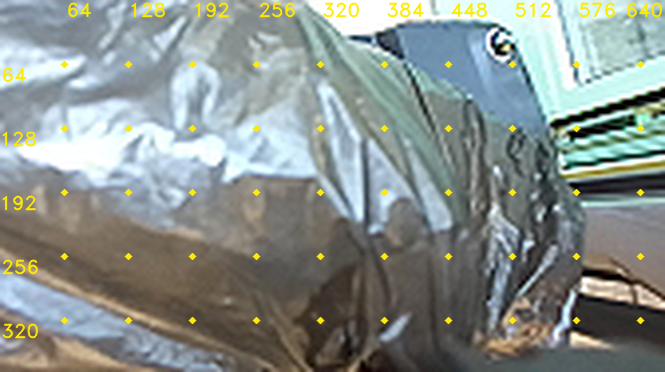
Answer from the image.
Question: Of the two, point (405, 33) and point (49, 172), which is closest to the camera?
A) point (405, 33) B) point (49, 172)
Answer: B

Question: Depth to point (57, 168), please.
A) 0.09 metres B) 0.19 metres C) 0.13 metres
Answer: A

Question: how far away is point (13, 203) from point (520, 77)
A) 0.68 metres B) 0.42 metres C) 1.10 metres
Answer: A

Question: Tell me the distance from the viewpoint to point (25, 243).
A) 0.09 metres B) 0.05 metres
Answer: A

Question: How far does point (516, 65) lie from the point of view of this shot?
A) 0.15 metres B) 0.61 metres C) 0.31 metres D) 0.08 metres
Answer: B

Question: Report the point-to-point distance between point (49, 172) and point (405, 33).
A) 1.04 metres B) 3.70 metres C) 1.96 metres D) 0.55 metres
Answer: D

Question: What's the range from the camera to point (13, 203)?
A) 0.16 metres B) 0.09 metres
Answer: B

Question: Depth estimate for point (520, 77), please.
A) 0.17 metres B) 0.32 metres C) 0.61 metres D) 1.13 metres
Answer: C

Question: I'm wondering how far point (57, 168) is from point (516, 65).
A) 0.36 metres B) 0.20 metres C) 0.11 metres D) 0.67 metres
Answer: D

